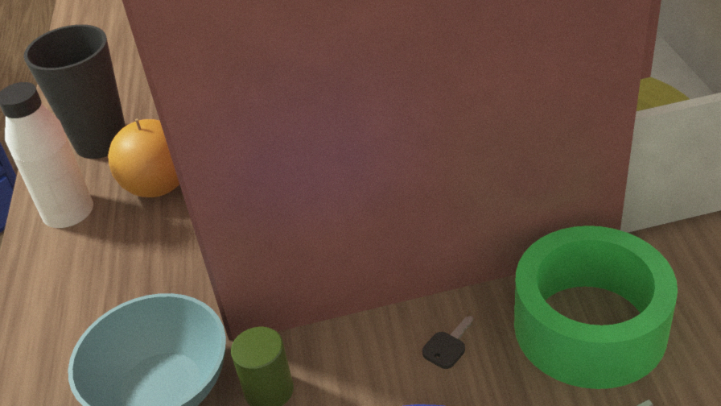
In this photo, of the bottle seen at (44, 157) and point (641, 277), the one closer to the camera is point (641, 277).
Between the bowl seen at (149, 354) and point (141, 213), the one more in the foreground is the bowl seen at (149, 354).
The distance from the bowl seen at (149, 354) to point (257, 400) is 98 millimeters.
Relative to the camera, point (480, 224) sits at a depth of 624 millimeters.
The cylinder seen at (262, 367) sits 568 millimeters from the camera.
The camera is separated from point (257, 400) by 592 millimeters.
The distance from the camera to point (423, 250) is 628 millimeters.
